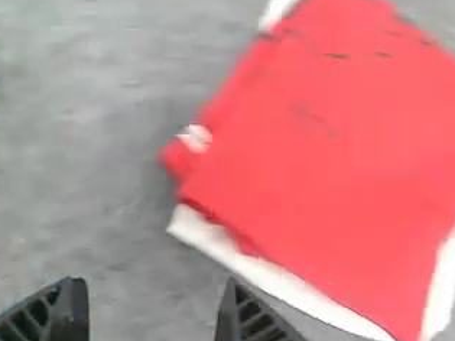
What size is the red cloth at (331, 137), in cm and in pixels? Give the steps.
Actual span: about 14.2 cm
Edges: (239, 66), (451, 231)
Span in pixels = sqrt((451 - 239)^2 + (231 - 66)^2) = 269 px
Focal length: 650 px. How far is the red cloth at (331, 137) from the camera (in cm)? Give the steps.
Depth = focal length * actual span / span in pixels = 650 * 14.2 / 269 = 34.3 cm
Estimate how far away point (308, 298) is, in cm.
34.2
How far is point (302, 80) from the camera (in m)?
0.348
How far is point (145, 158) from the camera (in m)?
0.352
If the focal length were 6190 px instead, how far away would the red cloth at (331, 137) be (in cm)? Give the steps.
Depth = focal length * actual span / span in pixels = 6190 * 14.2 / 269 = 326.8 cm
